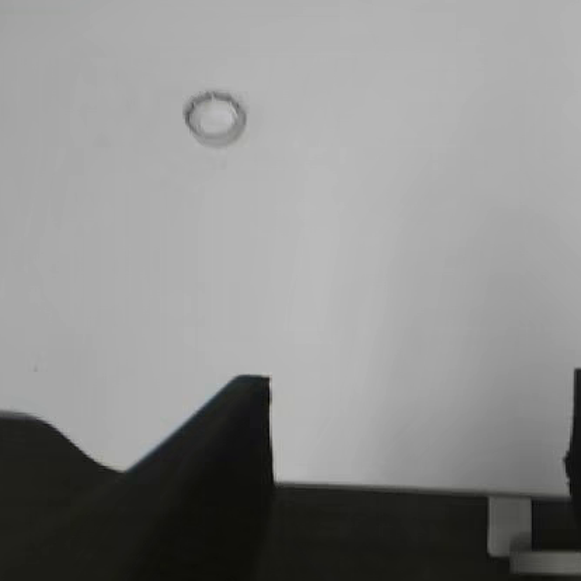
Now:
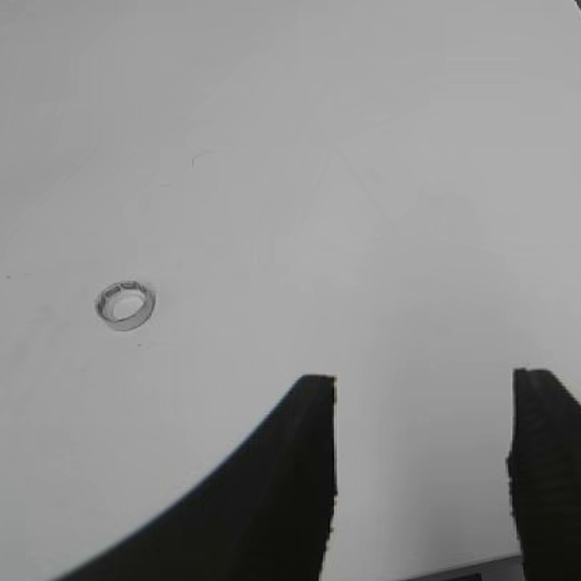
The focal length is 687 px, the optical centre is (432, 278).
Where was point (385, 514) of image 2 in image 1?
[440, 411]
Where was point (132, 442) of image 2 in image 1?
[201, 269]
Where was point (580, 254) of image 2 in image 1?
out of view
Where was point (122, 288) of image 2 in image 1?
[214, 97]
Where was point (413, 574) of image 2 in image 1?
[455, 478]
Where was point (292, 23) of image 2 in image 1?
out of view
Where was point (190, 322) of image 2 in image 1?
[278, 154]
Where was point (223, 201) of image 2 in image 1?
[336, 22]
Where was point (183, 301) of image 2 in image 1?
[274, 128]
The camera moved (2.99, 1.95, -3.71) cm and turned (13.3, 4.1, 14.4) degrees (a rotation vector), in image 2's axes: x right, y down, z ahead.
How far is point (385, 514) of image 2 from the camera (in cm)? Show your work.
Match in image 1: (440, 411)
Lens distortion: small
With the camera's turn undone = (440, 411) rotated by (-13.3, -4.1, -14.4) degrees = (446, 585)
Shift in y = 585 − 514 = 71 px
Pixels from centre = 585 − 278 = 307 px
Depth = (focal length × move down − pixels from centre × move ahead) ÷ shift = (687 × 1.95 − 307 × (-3.71)) ÷ 71 = (1339.65 − (-1138.97)) ÷ 71 = 2478.62 ÷ 71 = 34.9 cm
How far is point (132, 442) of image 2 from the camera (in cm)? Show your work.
Match in image 1: (201, 269)
Lens distortion: small
With the camera's turn undone = (201, 269) rotated by (-13.3, -4.1, -14.4) degrees = (162, 500)
Shift in y = 500 − 442 = 58 px
Pixels from centre = 500 − 278 = 222 px
Depth = (focal length × move down − pixels from centre × move ahead) ÷ shift = (687 × 1.95 − 222 × (-3.71)) ÷ 58 = (1339.65 − (-823.62)) ÷ 58 = 2163.27 ÷ 58 = 37.3 cm
